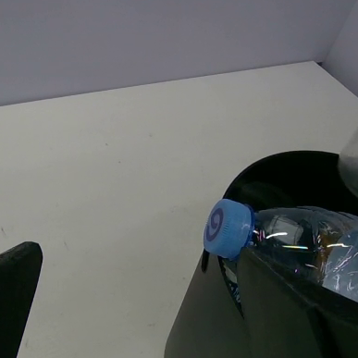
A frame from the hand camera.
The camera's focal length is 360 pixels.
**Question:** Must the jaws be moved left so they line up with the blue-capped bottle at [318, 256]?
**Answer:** No.

